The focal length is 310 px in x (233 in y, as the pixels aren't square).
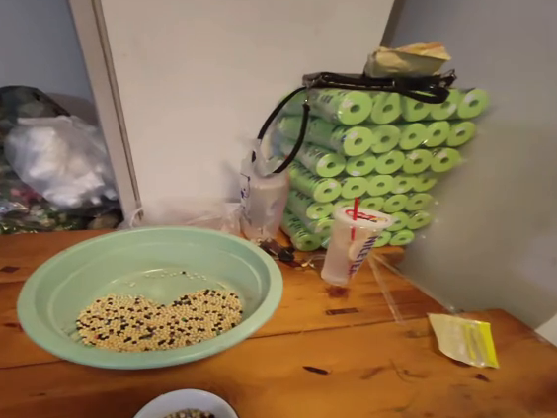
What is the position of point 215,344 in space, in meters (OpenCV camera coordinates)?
(-0.067, 0.192, 0.302)

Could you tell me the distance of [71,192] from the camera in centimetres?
96.7

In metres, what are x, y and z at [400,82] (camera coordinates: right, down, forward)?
(0.167, -0.230, 0.523)

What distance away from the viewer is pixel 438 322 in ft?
1.668

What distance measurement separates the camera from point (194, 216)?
0.693m

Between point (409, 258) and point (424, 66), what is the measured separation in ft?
1.712

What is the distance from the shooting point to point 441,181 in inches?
28.11

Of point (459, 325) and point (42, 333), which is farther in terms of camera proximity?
point (459, 325)

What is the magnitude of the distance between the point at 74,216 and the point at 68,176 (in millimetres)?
237

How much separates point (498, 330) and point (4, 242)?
1.009 metres

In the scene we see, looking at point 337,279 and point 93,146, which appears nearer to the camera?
point 337,279

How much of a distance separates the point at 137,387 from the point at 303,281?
0.359 m

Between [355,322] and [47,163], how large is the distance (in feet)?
3.406

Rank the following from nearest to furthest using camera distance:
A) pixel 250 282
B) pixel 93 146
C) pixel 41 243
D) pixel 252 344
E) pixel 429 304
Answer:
pixel 252 344 < pixel 250 282 < pixel 429 304 < pixel 41 243 < pixel 93 146

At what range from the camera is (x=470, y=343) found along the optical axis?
47.4 cm

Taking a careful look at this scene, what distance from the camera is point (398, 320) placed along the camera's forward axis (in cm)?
51.2

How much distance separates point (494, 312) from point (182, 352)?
0.547 m

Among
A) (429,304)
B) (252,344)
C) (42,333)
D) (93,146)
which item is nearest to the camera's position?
(42,333)

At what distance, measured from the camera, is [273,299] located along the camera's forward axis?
389mm

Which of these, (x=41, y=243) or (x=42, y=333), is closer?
(x=42, y=333)

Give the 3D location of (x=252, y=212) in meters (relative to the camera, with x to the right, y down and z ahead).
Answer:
(-0.060, 0.015, 0.674)

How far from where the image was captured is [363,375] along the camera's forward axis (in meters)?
0.388

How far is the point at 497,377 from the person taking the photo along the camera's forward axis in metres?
0.422
